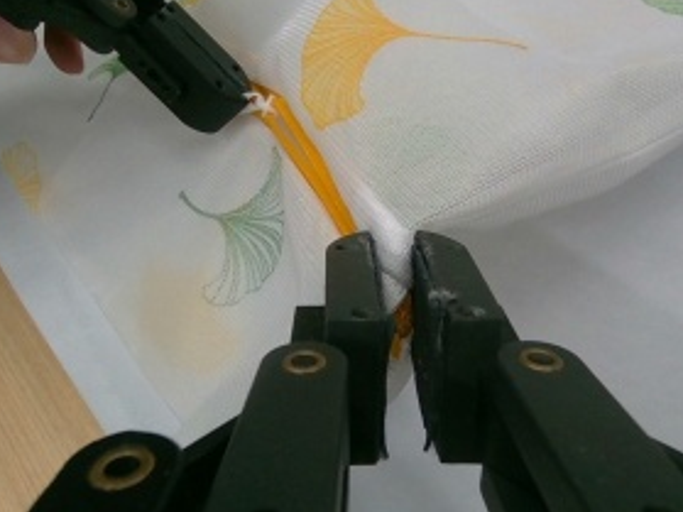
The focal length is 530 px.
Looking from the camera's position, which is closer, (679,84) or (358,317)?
(358,317)

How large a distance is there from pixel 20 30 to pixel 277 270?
107mm

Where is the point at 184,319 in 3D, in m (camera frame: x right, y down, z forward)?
(-0.054, 0.022, 0.186)

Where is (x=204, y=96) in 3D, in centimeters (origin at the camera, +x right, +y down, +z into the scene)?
(-4.6, -5.3, 18.0)

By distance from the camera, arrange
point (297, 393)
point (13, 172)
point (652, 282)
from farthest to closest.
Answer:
point (13, 172) → point (652, 282) → point (297, 393)

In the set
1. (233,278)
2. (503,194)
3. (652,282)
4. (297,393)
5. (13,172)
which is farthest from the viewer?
(13,172)

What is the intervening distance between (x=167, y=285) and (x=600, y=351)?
145mm

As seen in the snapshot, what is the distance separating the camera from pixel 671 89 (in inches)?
5.60

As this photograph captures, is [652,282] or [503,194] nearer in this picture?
[503,194]

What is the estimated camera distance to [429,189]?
12.6 cm

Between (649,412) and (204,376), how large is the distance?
13.0 centimetres

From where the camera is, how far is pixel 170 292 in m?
0.194

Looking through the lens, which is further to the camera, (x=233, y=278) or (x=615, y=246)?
(x=233, y=278)

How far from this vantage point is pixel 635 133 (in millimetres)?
140

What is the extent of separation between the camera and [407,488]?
140 millimetres

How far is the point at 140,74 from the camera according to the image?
179 millimetres

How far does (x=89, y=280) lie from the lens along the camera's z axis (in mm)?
212

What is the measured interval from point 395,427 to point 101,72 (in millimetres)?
218

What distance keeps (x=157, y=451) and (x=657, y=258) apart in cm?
14.3

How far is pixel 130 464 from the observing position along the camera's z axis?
60 mm

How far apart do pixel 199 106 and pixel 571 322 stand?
0.137 m

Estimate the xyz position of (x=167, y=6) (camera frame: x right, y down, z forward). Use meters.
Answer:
(-0.055, -0.079, 0.171)

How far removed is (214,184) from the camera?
203 mm
